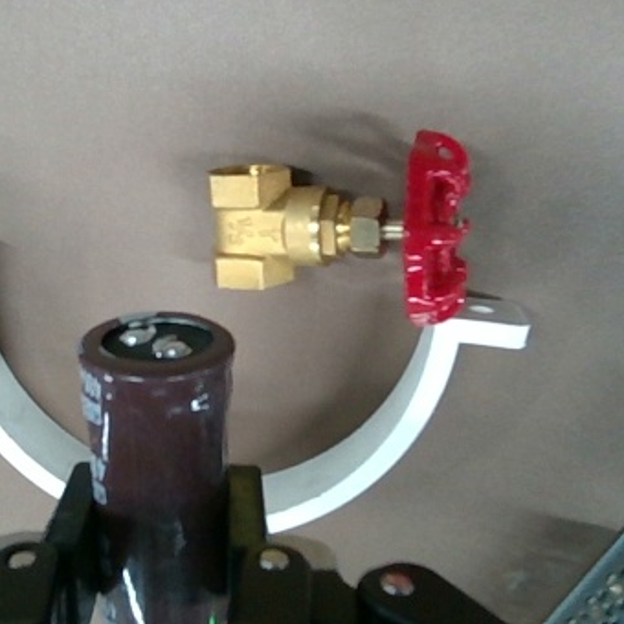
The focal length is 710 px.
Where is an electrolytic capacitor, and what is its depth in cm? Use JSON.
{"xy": [156, 474], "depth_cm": 13.3}
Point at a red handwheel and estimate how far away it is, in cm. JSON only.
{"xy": [435, 230], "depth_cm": 17.1}
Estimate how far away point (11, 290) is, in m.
0.245
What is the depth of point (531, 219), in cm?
21.2
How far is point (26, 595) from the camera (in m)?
0.107
